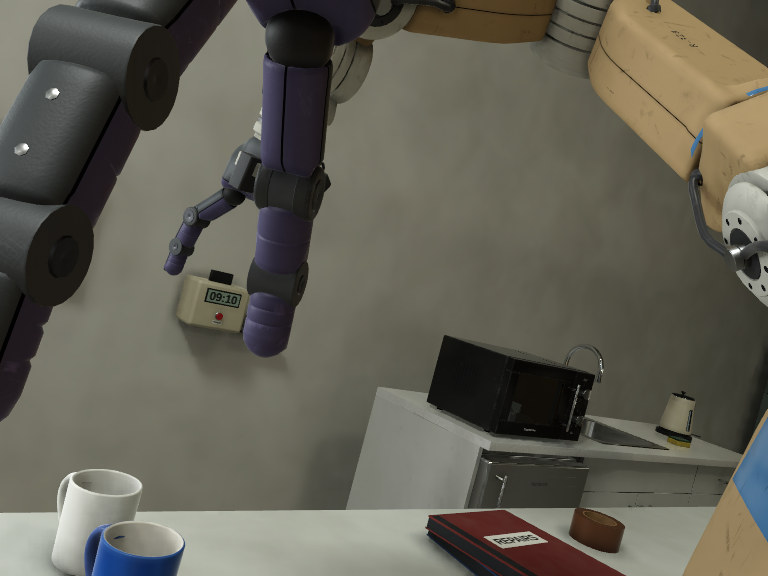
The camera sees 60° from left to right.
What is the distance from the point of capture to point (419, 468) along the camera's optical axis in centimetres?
234.7

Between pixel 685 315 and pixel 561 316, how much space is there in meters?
1.265

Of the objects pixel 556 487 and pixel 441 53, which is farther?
pixel 441 53

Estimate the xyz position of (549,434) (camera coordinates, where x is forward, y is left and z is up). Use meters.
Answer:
(2.364, -0.584, -0.517)

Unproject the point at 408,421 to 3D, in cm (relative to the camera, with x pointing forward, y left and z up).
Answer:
(243.8, -8.9, -48.6)

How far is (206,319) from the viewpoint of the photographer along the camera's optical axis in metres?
2.311

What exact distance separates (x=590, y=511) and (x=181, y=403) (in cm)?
158.2

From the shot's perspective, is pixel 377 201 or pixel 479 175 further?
pixel 479 175

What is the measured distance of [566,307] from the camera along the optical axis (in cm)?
366.3

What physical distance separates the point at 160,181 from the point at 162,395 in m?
0.757

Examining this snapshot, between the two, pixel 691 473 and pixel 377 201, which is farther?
pixel 691 473

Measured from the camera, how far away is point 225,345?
2.511 m

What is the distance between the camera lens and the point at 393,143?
2.808 m

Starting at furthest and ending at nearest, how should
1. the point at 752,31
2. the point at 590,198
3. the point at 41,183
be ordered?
the point at 752,31, the point at 590,198, the point at 41,183

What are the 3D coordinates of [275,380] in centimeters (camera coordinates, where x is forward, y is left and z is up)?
(266.2, 43.1, -36.7)

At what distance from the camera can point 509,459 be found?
2.234 m

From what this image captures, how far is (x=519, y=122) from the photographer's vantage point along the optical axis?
322.1 centimetres

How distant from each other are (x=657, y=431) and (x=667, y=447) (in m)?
0.490

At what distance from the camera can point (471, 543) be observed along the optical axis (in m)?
1.031

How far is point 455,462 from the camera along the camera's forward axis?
222.1 cm

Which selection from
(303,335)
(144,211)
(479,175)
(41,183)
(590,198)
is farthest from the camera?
(590,198)

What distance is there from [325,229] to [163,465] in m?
1.077

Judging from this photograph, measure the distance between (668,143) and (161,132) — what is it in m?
2.058
